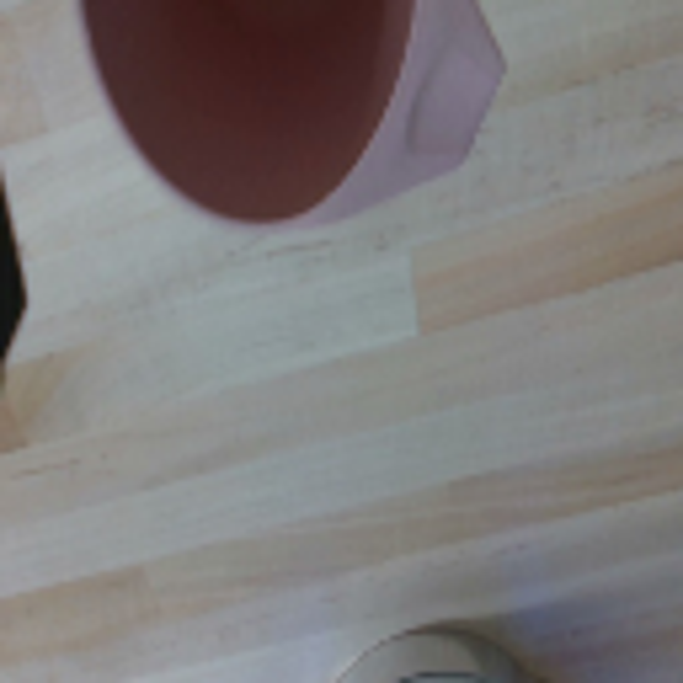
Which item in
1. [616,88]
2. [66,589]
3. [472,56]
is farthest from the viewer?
[66,589]

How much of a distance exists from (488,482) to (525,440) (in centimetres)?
2.7

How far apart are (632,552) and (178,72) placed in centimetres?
30.4

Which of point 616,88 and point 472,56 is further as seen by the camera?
point 616,88

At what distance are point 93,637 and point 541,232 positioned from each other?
0.992 ft

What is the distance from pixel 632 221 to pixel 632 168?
0.060ft

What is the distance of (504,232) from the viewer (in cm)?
28.0

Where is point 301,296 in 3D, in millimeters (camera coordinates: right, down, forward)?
(-18, -15, 293)

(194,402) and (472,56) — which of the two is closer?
(472,56)

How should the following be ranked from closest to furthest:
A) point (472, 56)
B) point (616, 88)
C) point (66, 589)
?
point (472, 56)
point (616, 88)
point (66, 589)

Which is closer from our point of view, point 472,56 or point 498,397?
point 472,56

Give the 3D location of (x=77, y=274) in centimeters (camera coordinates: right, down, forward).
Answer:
(-11.5, -2.1, 28.7)

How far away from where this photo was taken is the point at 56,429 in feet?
1.060

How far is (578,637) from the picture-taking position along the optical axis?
1.284 feet

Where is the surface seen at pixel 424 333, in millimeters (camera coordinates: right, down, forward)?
(37, -2, 301)

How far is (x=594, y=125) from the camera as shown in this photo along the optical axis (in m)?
0.260

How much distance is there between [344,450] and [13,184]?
0.172 metres

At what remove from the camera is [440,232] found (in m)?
0.280

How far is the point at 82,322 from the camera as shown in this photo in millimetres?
298

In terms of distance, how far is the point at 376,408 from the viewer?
31.9 centimetres

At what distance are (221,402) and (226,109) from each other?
0.478 ft

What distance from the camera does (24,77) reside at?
0.823 feet

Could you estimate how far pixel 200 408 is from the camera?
1.045ft
